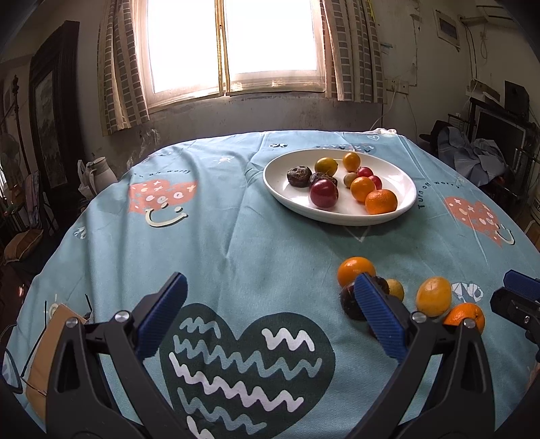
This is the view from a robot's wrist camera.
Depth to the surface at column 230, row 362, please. The camera is 12.9 centimeters from the surface at column 230, row 362.
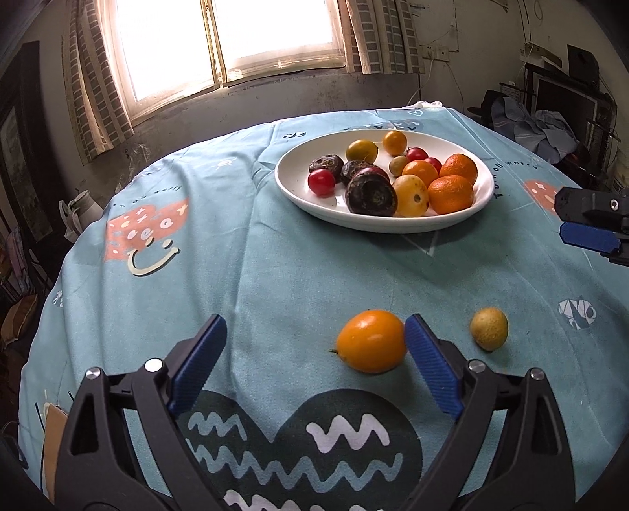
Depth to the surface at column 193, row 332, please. The camera is 15.6 centimeters from the surface at column 193, row 332.
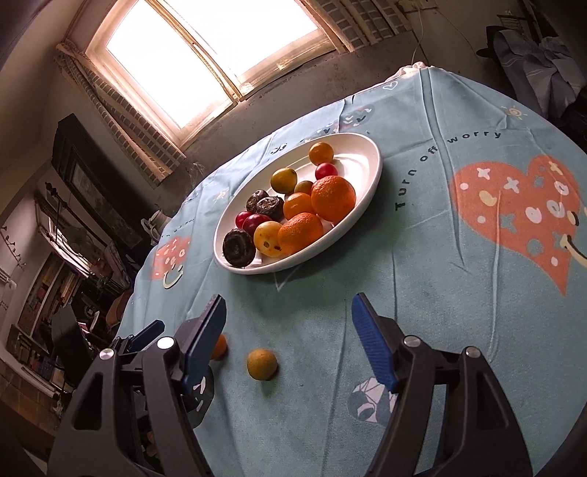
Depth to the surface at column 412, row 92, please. The camera is 30.1 centimeters from the surface at column 412, row 92.
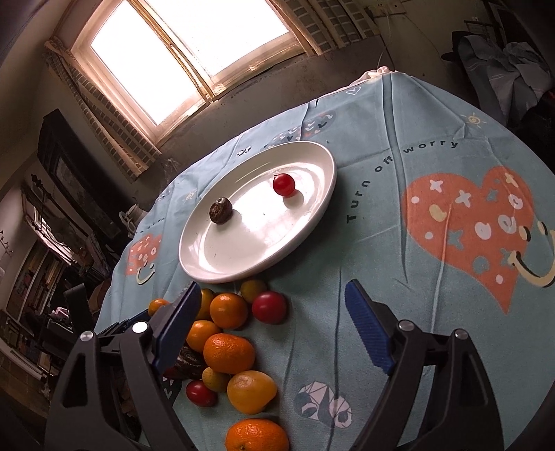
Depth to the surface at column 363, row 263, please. The camera is 16.8 centimeters from the surface at column 363, row 263.
